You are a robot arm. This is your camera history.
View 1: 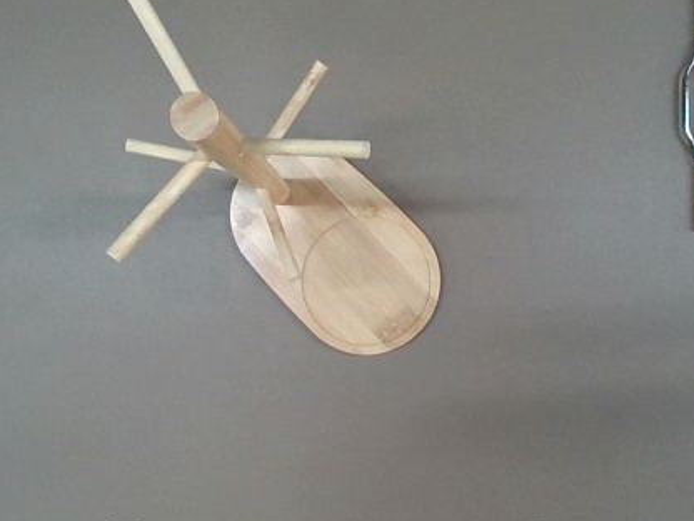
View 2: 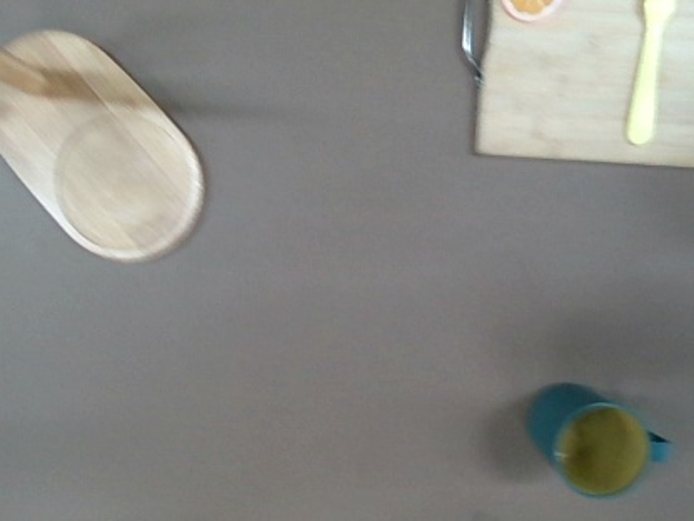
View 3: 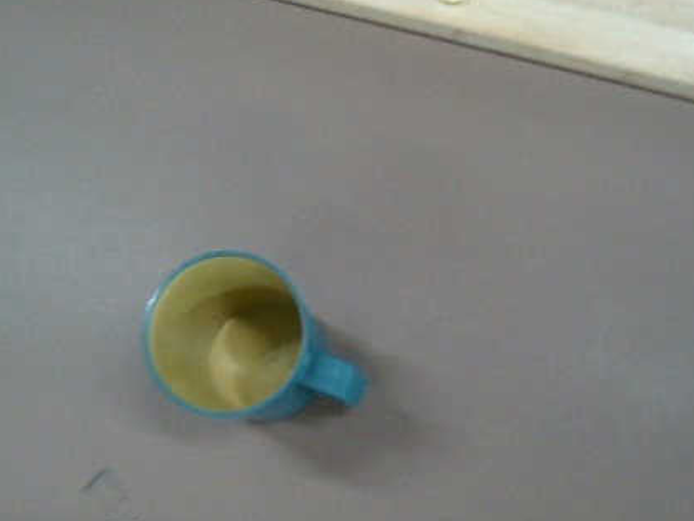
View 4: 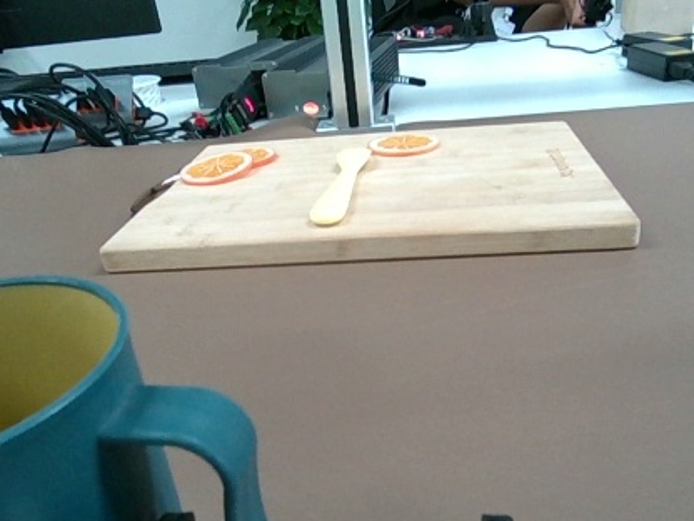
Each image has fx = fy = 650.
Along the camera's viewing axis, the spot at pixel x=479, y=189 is 440 millimeters out.
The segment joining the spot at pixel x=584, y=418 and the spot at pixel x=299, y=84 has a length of 605 millimeters.
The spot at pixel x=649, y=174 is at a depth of 482 millimeters.
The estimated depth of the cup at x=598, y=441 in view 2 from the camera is 566 millimeters.
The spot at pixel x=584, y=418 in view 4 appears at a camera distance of 243 millimeters.
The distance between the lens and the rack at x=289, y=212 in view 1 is 606 millimeters.
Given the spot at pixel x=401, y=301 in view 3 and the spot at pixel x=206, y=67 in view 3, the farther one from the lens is the spot at pixel x=206, y=67 in view 3.
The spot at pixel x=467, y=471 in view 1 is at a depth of 604 millimeters.
